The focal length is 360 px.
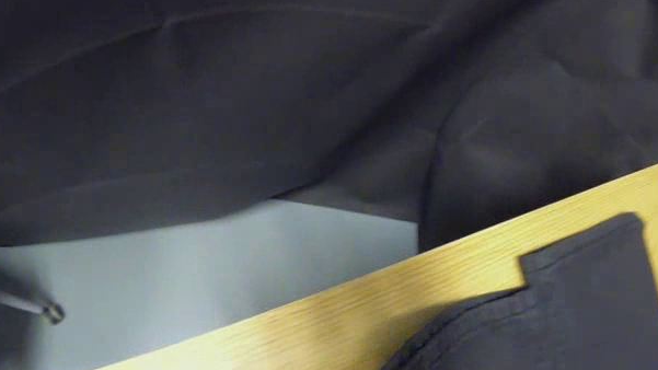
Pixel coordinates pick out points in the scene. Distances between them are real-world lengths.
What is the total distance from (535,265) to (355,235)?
0.91m

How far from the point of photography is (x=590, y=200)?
0.836ft

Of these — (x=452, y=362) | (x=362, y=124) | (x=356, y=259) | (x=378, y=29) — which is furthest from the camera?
(x=356, y=259)

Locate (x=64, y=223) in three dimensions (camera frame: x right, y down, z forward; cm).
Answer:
(-72.4, 5.8, 75.9)

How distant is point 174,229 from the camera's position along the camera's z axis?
985mm

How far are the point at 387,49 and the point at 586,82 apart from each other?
0.36 meters

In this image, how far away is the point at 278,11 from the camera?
0.41 meters

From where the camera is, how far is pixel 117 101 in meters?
0.46

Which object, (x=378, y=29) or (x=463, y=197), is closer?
(x=378, y=29)

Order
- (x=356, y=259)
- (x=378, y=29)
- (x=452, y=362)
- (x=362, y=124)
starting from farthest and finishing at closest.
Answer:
(x=356, y=259) > (x=362, y=124) > (x=378, y=29) > (x=452, y=362)

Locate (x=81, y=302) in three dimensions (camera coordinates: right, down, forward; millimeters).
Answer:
(-776, 341, 829)

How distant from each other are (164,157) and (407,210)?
753mm

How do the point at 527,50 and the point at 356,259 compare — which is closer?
the point at 527,50

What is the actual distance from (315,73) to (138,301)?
84.3 cm

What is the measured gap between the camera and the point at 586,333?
0.19 m

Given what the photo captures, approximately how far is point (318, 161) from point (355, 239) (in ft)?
1.25

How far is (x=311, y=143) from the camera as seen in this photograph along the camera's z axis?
74.7cm

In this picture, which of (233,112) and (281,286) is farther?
(281,286)

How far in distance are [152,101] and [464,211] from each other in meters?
0.76

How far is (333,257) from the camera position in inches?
41.27

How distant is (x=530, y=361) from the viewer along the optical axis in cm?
17.7

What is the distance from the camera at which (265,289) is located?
3.132ft

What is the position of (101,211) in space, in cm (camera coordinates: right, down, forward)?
(-58.1, 3.6, 76.4)
